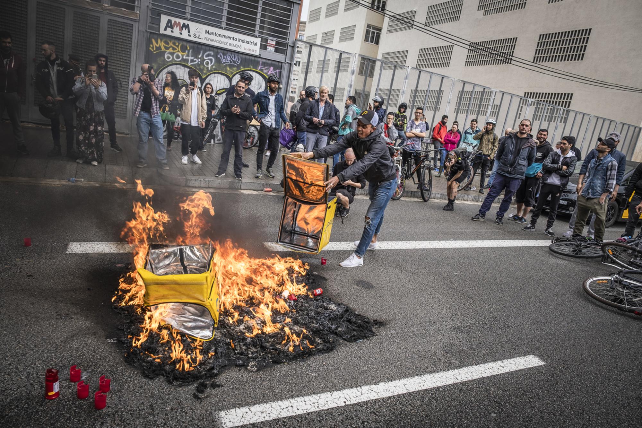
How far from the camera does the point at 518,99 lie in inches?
702

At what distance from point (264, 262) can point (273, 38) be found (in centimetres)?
997

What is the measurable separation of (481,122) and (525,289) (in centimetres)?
1618

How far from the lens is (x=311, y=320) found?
3.80 m

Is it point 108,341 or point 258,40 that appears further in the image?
point 258,40

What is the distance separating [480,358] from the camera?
3.67 metres

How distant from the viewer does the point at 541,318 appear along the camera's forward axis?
15.4 feet

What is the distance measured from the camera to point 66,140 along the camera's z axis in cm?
869

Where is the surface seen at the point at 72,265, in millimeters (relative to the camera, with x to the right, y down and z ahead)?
(-2612, 536, 4234)

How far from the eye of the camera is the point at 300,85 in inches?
495

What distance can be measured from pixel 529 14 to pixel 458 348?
26.8 metres

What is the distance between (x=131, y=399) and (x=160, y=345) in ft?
1.72

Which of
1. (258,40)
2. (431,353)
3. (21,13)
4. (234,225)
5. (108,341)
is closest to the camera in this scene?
(108,341)

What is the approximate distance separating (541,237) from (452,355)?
6220 mm

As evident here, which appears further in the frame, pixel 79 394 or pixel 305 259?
pixel 305 259

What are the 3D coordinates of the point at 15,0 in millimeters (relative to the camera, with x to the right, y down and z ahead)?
(-7336, -5127, 9680)

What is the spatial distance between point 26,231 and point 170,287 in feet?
9.53

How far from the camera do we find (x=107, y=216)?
5.69m

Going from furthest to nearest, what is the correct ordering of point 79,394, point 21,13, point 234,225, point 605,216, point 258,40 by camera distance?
1. point 258,40
2. point 21,13
3. point 605,216
4. point 234,225
5. point 79,394

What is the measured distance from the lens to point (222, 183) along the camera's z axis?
27.8ft

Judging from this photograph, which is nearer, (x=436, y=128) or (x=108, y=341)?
(x=108, y=341)

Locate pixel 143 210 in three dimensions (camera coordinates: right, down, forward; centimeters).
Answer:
(-241, -4, 546)

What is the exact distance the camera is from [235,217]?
648cm
